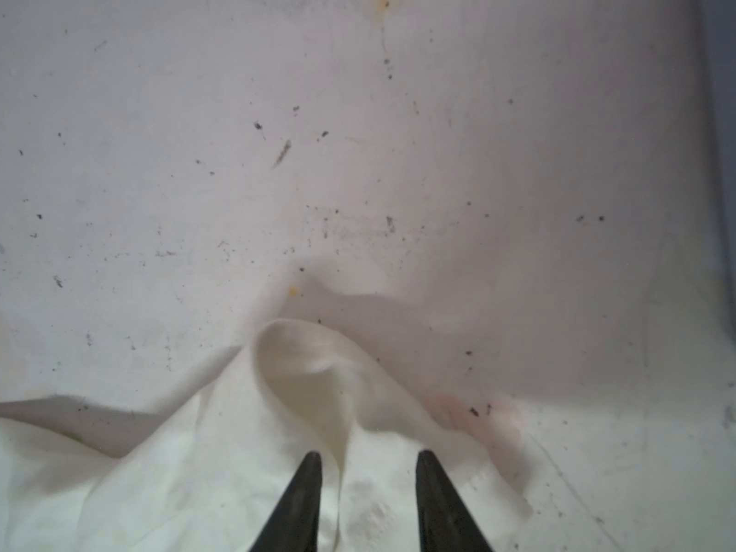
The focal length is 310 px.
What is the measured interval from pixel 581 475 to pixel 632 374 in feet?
0.125

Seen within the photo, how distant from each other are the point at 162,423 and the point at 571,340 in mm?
179

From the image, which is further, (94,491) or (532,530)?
(94,491)

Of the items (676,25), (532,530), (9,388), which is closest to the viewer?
(676,25)

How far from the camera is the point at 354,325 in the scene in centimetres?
12.1

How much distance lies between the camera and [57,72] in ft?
0.467

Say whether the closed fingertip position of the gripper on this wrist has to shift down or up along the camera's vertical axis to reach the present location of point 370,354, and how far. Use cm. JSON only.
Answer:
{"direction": "up", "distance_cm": 2.6}

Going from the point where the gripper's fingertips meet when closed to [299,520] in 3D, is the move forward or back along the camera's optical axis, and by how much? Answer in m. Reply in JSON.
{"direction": "back", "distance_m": 0.027}

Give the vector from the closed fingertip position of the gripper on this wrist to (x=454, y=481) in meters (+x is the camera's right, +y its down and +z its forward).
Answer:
(0.030, 0.011, 0.011)

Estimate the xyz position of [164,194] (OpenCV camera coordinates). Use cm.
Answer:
(-8.8, -3.2, 13.5)

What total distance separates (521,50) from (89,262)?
19.6cm

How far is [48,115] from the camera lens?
0.478 feet

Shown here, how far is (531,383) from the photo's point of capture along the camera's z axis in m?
0.108

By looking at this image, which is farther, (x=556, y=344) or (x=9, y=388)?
(x=9, y=388)

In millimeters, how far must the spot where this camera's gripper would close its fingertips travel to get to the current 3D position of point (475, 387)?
48

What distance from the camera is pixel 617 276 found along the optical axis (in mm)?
99

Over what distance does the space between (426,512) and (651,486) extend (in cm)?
8.8

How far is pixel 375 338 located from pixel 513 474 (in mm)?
69

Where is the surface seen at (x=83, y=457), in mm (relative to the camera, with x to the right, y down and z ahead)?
(-147, 87, 156)

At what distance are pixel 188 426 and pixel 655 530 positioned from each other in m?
0.179

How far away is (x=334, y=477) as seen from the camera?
0.116 meters

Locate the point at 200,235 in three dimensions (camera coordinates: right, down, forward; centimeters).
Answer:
(-7.1, -1.6, 13.3)

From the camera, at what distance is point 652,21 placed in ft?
0.301

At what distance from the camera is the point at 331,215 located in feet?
0.391

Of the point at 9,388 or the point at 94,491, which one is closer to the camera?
the point at 94,491

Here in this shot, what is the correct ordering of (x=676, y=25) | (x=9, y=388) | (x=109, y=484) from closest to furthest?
(x=676, y=25) < (x=109, y=484) < (x=9, y=388)

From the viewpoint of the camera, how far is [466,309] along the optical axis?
0.111m
